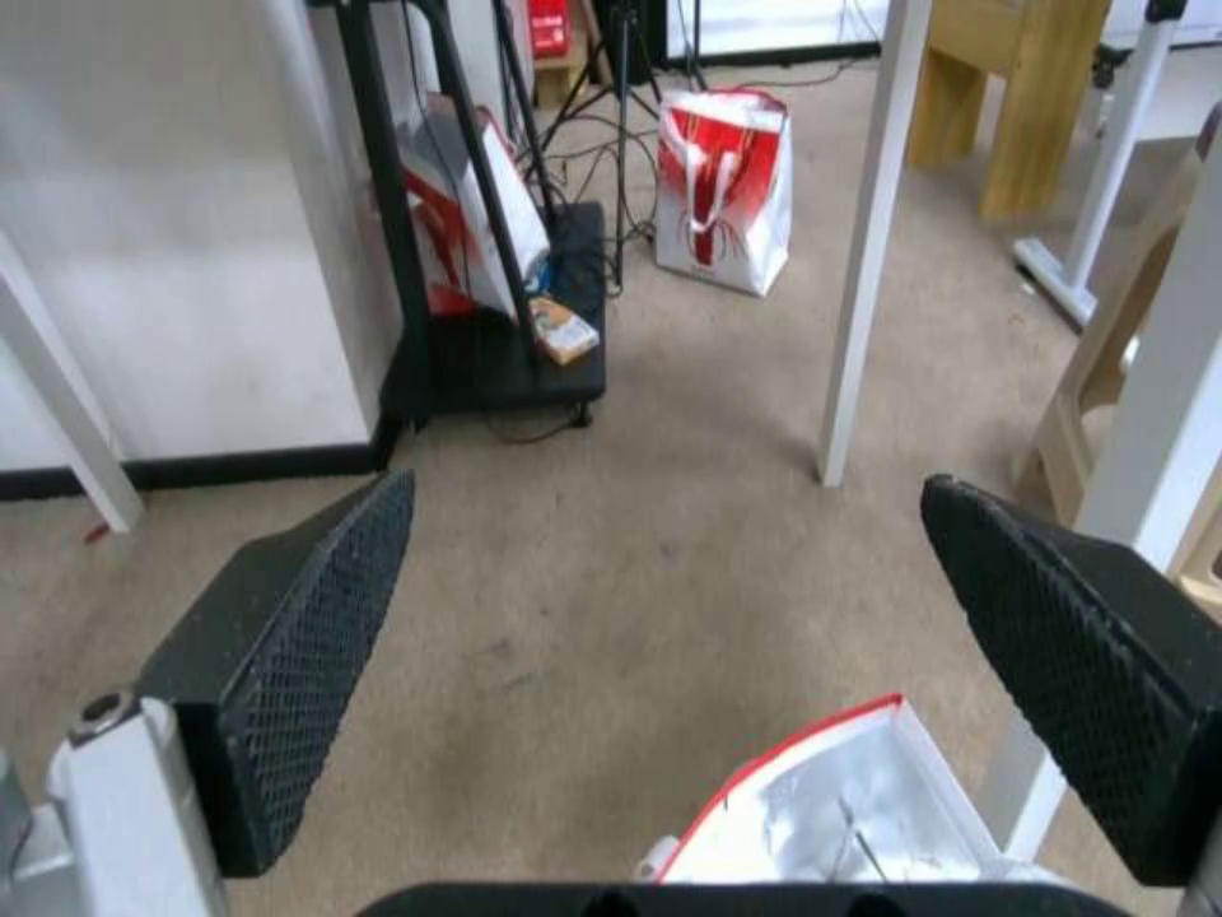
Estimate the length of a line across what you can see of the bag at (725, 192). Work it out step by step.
Real span ≈ 30.6 cm
Endpoints: (658, 192), (791, 192)
Span in pixels = 791 - 658 = 133 px
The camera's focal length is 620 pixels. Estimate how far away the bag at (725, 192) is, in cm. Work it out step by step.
Distance from the camera = focal length × real span / span in pixels = 620 × 30.6 / 133 = 142.6 cm
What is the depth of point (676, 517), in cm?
102.0
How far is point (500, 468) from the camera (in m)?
1.115
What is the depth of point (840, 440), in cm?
99.5
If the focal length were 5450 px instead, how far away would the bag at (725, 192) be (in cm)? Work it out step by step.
Distance from the camera = focal length × real span / span in pixels = 5450 × 30.6 / 133 = 1253.9 cm
